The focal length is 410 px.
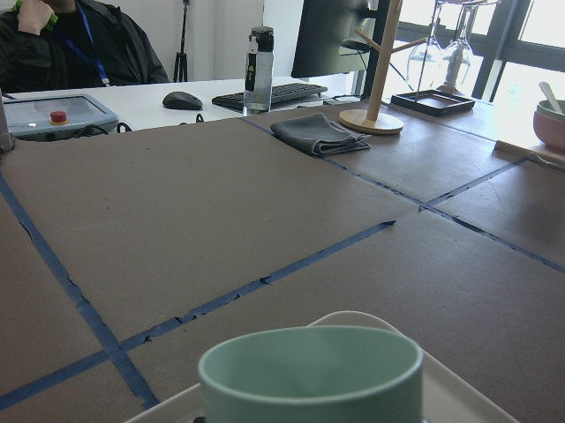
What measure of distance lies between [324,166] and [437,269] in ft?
0.845

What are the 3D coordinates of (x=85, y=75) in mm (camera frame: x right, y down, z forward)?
(-641, -450, 1328)

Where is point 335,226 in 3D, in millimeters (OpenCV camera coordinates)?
(58, 13, 451)

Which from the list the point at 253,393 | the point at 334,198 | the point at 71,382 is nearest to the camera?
the point at 253,393

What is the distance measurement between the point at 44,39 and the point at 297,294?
1.283 meters

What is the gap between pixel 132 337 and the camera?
0.924 feet

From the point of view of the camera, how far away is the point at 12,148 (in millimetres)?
512

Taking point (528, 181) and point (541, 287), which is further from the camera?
point (528, 181)

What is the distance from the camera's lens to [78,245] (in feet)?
1.203

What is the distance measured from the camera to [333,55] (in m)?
1.061

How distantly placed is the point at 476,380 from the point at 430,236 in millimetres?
195

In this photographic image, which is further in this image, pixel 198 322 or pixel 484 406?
pixel 198 322

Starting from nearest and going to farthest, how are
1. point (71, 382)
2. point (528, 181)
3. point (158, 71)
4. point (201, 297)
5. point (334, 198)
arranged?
point (71, 382) → point (201, 297) → point (334, 198) → point (528, 181) → point (158, 71)

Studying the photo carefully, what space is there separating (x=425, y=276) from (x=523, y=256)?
0.133 meters

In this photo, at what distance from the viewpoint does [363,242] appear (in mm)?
426

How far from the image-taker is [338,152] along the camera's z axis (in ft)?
2.139

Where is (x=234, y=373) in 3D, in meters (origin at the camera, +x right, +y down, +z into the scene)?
(-0.019, 0.063, 0.163)

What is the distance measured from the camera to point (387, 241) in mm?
435

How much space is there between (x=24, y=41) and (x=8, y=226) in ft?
3.418

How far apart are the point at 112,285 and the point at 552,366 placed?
1.110ft

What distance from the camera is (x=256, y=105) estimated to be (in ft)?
3.365

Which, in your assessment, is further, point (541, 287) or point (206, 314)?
point (541, 287)

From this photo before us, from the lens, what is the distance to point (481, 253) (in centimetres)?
43.2
